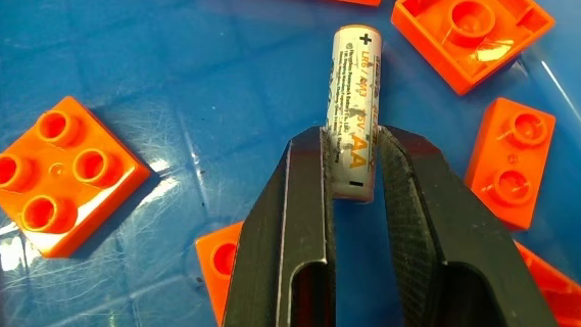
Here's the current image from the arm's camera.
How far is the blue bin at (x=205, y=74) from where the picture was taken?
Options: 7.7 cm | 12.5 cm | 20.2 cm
12.5 cm
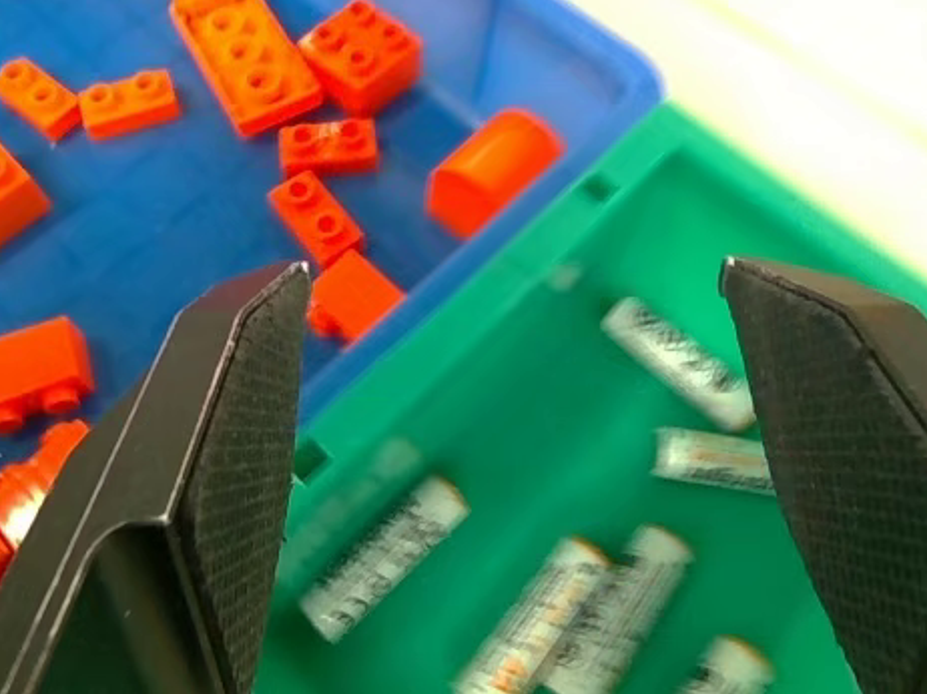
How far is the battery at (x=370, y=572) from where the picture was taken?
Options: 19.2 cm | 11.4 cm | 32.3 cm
19.2 cm
